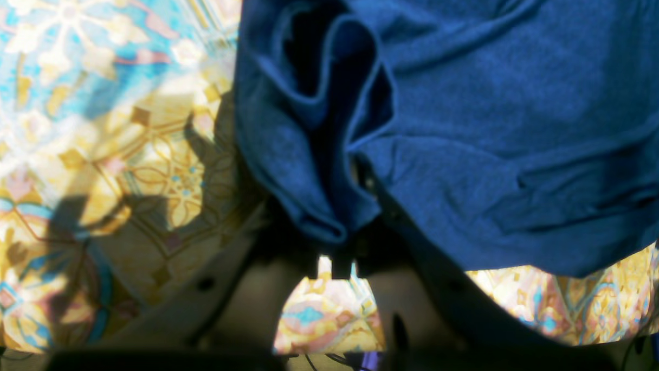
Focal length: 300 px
how far away is the T-shirt at (x=474, y=127) from the camera in this shot
(in cm)
=> Roughly 20.7 cm.
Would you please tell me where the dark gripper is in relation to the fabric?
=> The dark gripper is at the lower edge of the bunched-up part of the blue fabric.
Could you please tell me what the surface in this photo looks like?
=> It is a colourful patterned surface with floral and geometric designs in yellow, light blue and white.
I want the one farther from the camera, the point at (x=299, y=312) or the point at (x=103, y=269).
=> The point at (x=299, y=312).
nearer the camera? the point at (x=224, y=95) or the point at (x=415, y=192)
=> The point at (x=224, y=95).
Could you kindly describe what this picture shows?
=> A dark gripper reaches in from the bottom of the view towards a crumpled blue piece of fabric lying on a brightly patterned surface, with shadows falling on the left.
